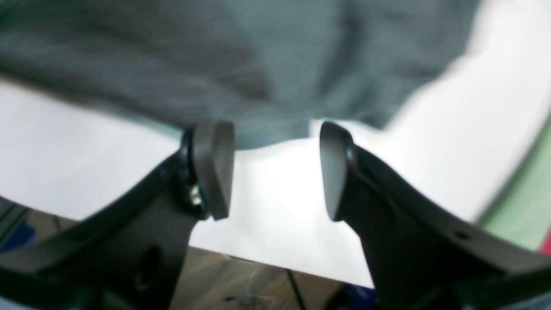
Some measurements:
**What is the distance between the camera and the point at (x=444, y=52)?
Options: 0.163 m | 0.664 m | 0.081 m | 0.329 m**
0.163 m

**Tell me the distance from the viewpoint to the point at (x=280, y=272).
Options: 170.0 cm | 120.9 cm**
120.9 cm

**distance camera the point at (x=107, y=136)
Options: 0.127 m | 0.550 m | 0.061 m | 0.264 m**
0.127 m

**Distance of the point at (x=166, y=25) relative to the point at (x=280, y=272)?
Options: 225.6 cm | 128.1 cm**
128.1 cm

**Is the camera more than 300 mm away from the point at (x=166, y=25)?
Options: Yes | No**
No

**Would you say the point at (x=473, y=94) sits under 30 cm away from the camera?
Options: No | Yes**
Yes

